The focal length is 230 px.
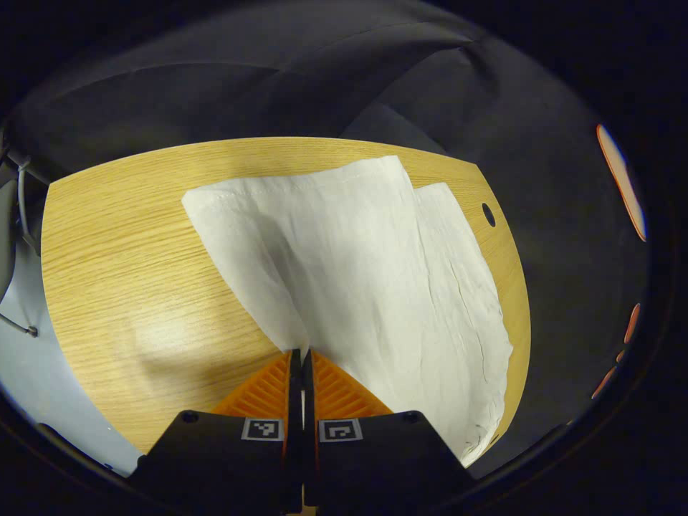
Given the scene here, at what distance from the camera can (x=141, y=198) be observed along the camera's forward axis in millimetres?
116

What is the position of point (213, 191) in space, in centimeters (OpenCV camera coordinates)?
(-9.3, -5.7, 14.2)

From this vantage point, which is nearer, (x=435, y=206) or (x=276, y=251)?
(x=276, y=251)

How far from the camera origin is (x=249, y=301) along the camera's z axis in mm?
139

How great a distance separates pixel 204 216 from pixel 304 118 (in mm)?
461

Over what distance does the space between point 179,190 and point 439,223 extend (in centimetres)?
30.6

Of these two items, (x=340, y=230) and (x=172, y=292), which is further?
(x=340, y=230)

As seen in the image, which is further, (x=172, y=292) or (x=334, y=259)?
(x=334, y=259)

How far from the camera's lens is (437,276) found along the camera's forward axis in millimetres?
253

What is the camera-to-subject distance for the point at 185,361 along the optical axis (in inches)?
4.23

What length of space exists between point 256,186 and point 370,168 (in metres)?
0.135

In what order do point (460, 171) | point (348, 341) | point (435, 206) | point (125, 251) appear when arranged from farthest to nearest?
point (460, 171) > point (435, 206) > point (348, 341) > point (125, 251)

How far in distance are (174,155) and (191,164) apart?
0.073 feet

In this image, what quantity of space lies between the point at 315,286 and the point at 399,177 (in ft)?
0.599

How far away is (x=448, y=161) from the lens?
0.422 metres

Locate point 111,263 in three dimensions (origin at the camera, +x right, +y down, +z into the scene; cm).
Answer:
(-15.5, 0.3, 9.5)

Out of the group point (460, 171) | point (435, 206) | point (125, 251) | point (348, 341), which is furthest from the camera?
point (460, 171)

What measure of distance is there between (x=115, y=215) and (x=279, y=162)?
154mm

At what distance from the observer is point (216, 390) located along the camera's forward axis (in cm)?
11.2

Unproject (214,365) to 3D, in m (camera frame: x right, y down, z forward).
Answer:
(-0.082, 0.082, 0.117)

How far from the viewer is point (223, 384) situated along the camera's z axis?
116 millimetres

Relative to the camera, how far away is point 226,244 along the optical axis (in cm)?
13.9

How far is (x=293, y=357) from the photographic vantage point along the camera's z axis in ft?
0.426
